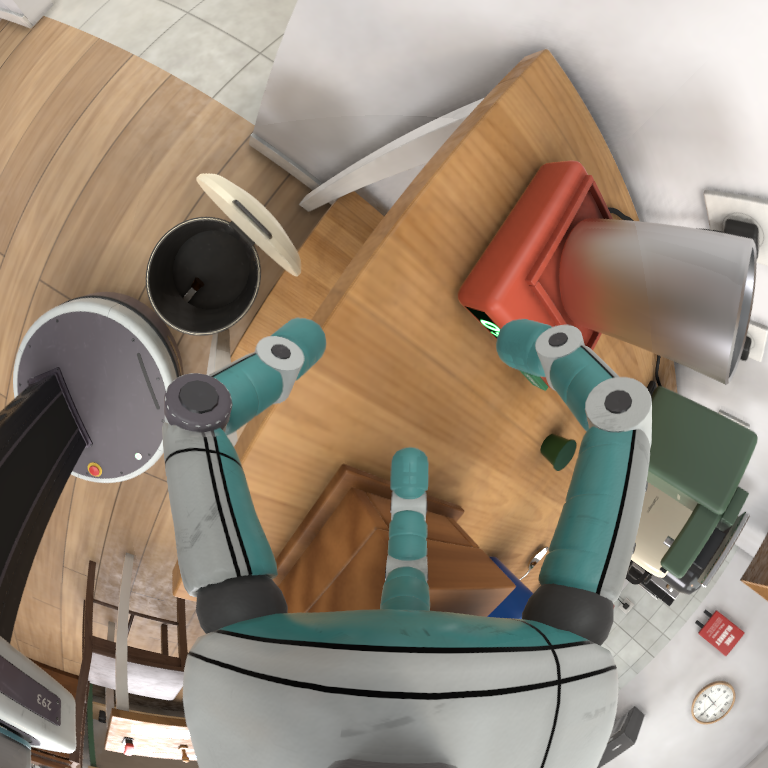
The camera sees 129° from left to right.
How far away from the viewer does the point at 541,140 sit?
19.9 centimetres

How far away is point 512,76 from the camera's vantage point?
0.591 ft

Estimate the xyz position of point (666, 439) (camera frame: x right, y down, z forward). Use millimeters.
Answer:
(412, 81, 375)

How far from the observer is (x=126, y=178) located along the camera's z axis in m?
0.663

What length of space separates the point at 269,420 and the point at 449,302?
135mm

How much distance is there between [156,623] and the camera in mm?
1224

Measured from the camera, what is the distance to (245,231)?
55.9 cm

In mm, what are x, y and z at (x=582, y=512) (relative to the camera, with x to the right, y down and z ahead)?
(33, 22, 48)

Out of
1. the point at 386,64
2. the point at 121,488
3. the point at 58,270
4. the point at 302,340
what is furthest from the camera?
the point at 121,488

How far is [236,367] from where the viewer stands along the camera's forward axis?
0.076 m

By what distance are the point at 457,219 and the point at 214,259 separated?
0.892m

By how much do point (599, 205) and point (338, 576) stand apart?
12.24 inches

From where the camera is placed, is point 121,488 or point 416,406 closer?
point 416,406

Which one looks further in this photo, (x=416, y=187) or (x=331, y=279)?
(x=331, y=279)

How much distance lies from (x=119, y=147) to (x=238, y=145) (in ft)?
1.241

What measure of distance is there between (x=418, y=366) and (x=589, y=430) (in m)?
0.166

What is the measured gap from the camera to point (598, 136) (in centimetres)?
22.1

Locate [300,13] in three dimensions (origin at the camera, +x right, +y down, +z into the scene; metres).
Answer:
(-0.109, -0.482, 0.245)

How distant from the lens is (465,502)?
30.4 cm

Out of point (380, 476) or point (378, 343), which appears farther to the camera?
point (380, 476)

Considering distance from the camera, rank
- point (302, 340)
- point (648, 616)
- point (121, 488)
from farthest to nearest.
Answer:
point (648, 616) → point (121, 488) → point (302, 340)

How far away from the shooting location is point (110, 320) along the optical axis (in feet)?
2.021

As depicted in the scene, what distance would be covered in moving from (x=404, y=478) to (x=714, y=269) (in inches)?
7.00
